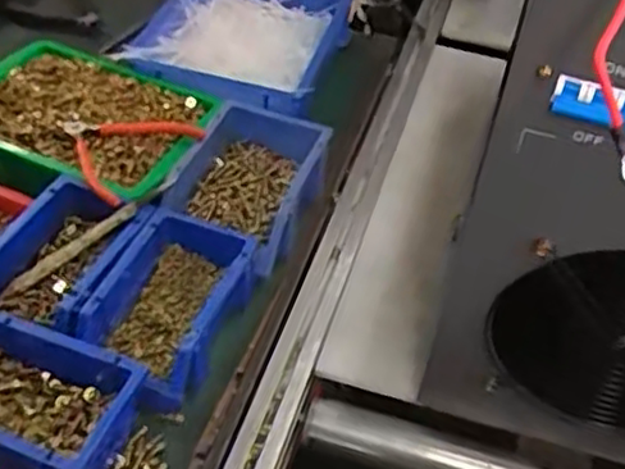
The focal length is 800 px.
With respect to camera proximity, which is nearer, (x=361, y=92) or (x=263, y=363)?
(x=263, y=363)

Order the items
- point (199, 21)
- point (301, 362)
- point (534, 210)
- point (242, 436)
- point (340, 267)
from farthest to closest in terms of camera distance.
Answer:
point (199, 21), point (340, 267), point (301, 362), point (242, 436), point (534, 210)

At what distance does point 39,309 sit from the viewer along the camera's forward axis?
0.711 m

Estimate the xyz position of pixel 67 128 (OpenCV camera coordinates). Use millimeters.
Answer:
(-247, -107, 815)

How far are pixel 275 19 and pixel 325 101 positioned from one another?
12.6 centimetres

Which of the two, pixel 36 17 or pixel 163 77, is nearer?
pixel 163 77

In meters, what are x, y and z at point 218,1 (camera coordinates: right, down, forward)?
(-0.120, -0.296, 1.022)

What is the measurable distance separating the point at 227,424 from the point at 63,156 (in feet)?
1.076

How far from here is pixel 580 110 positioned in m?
0.458

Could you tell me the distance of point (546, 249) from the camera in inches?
20.73

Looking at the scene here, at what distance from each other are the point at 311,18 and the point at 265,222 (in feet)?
1.252

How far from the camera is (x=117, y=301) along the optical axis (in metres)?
0.716

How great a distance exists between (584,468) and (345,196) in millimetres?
378

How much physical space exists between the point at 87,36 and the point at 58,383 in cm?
57.6

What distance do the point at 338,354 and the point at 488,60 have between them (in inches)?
22.45

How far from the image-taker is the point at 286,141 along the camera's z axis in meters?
0.853

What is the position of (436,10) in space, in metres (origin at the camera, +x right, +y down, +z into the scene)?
(0.190, -0.344, 1.221)

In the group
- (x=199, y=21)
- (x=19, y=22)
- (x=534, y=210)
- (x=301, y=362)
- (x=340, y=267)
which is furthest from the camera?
(x=19, y=22)

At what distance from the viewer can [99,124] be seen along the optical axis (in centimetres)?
82.1

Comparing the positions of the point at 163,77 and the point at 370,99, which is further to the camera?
the point at 370,99

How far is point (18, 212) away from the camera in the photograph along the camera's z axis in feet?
2.556

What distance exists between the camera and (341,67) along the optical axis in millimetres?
1108

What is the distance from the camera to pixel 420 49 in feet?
3.798
